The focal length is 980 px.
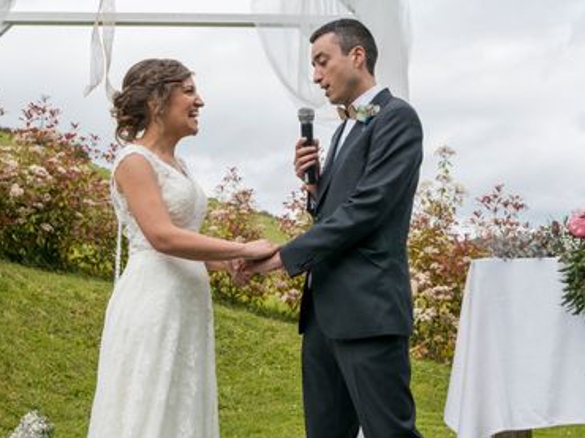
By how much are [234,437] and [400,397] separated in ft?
16.3

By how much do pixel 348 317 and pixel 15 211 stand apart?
23.6 feet

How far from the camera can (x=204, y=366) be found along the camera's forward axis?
3.23 metres

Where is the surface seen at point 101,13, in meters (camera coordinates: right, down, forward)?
(-0.89, -0.96, 4.57)

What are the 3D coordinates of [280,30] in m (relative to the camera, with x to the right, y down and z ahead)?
(-0.05, -0.84, 4.37)

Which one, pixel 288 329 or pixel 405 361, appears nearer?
pixel 405 361

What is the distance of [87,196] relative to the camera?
9719 millimetres

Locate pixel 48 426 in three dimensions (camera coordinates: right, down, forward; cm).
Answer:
(-100, 85, 413)

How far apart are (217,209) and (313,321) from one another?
271 inches

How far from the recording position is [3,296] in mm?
9019

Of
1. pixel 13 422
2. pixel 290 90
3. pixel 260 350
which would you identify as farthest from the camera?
pixel 260 350

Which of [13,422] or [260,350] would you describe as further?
[260,350]

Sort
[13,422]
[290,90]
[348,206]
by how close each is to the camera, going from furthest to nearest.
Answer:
[13,422]
[290,90]
[348,206]

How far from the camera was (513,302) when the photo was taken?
345 cm

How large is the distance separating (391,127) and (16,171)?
698 cm

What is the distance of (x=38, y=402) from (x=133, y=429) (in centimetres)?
527

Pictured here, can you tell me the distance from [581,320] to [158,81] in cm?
164

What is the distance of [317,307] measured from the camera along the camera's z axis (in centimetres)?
322

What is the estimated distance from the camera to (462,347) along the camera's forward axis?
3505 mm

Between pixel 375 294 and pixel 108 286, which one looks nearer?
pixel 375 294

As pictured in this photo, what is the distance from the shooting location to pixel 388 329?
10.1 ft

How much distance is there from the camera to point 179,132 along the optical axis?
128 inches

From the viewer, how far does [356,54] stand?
3.37 meters
